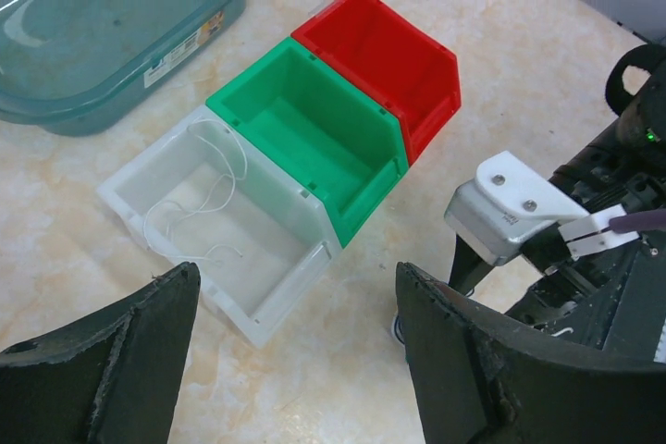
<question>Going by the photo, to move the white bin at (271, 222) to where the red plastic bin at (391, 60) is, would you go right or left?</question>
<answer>Right.</answer>
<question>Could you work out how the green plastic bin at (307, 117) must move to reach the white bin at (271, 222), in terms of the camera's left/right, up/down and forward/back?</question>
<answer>Left by 3.8 centimetres, then down by 12.0 centimetres, then back by 5.1 centimetres.</answer>
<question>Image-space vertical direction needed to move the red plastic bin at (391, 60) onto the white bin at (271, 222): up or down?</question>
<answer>Down.</answer>
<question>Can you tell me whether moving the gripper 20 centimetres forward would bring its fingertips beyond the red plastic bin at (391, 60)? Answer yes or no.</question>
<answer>No.</answer>
